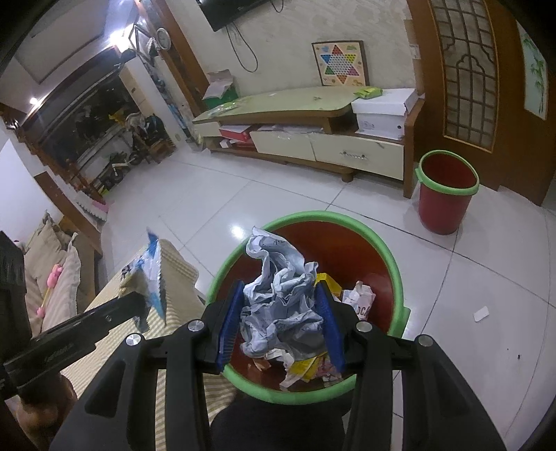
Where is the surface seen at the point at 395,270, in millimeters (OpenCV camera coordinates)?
(136, 42, 217)

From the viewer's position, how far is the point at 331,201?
3.261 ft

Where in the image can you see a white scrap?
[481,314]

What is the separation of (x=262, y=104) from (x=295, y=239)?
115.6 cm

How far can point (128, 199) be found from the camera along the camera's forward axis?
226.7cm

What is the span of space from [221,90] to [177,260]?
161.2cm

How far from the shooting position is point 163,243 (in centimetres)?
55.8

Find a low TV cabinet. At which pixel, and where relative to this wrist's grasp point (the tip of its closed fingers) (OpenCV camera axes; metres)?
[306, 135], offset (0.143, -0.531, 0.864)

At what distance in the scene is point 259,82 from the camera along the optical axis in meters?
1.356

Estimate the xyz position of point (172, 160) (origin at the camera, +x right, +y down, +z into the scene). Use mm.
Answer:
(-1367, -951, 2426)

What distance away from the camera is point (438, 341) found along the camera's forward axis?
45.7cm

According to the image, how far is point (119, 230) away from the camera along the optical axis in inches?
69.42

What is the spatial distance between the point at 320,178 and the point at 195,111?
2.068m

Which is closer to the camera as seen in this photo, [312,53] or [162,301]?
[162,301]

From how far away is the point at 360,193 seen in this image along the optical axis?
963 mm

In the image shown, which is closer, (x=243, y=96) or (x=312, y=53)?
(x=312, y=53)

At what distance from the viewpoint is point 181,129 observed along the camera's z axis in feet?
8.800

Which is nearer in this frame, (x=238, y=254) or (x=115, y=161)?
(x=238, y=254)

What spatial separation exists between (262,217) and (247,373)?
0.897 metres
